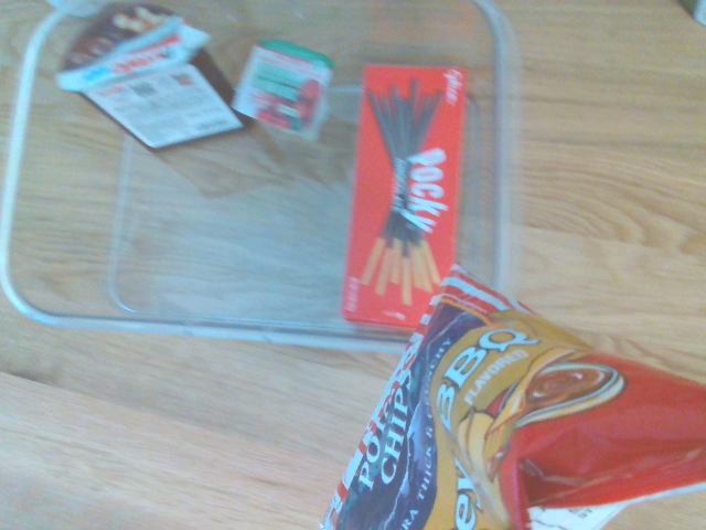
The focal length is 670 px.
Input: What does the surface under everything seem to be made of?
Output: It seems to be made of light-colored wood.
Input: Work out how far the Pocky box at (404, 193) is from the camera's viewpoint. In centimeters, please. Answer in JSON.
Output: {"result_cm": 36.0}
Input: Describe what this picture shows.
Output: A clear container on a wooden surface holds a red Pocky box and two other small packages, with a bag of BBQ flavored potato chips at the lower right.
Input: Tell me the distance between the Pocky box at (404, 193) and the container at (503, 133). In centimeters, please. Answer in JSON.
Output: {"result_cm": 7.4}
